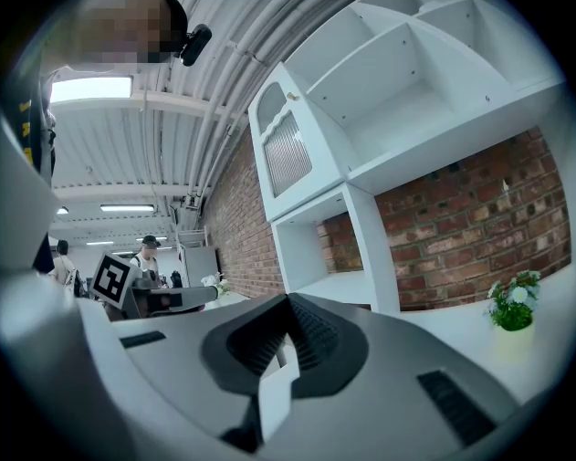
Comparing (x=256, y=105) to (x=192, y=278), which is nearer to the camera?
(x=256, y=105)

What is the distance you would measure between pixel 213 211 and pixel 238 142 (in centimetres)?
141.2

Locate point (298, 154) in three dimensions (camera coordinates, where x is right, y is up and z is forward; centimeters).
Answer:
(3.1, 21.4, 35.6)

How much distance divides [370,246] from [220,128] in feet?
5.577

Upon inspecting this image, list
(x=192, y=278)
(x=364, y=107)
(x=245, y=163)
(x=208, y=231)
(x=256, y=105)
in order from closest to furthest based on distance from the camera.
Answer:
(x=364, y=107) → (x=256, y=105) → (x=245, y=163) → (x=192, y=278) → (x=208, y=231)

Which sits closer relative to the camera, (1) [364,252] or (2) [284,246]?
(1) [364,252]

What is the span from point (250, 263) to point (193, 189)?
189.1cm

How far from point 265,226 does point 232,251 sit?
87.6 cm

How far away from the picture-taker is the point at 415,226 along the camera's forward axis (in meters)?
0.392

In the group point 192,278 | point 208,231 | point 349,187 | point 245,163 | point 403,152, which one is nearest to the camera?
point 403,152

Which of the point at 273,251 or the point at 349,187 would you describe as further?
the point at 273,251

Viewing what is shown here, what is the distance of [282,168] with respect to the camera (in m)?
0.414

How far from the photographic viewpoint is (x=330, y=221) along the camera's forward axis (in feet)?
2.156

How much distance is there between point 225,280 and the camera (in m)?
0.922

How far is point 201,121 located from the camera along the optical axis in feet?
4.328

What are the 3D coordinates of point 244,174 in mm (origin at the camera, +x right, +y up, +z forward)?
(-461, 583, 1342)

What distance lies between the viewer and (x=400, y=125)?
32.0cm

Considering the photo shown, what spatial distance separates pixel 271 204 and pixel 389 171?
13.94 inches

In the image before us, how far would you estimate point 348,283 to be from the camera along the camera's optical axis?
38.7 cm

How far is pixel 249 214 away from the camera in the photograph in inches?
50.71

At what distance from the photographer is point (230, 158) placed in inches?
65.33

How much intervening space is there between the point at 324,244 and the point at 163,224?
488.2 centimetres

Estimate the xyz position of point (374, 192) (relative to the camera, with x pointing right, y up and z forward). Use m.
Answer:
(0.282, 0.123, 0.394)
